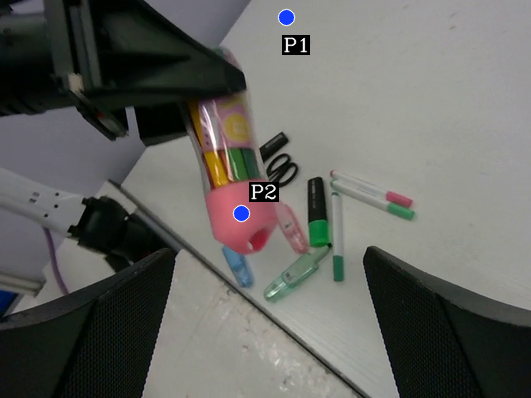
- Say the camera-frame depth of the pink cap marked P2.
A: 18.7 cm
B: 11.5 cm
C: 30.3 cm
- A
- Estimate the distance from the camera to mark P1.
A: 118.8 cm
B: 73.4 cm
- B
